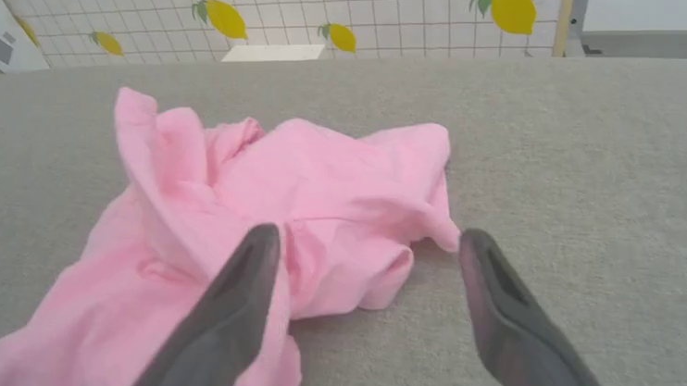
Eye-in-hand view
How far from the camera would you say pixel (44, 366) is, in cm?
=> 17 centimetres
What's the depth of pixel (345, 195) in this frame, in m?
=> 0.21 metres
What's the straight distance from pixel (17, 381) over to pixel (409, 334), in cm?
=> 16 centimetres
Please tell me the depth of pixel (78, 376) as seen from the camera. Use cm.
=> 17 centimetres
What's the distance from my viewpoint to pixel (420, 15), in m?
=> 0.80 metres
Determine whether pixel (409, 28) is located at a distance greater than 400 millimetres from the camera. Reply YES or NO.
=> YES
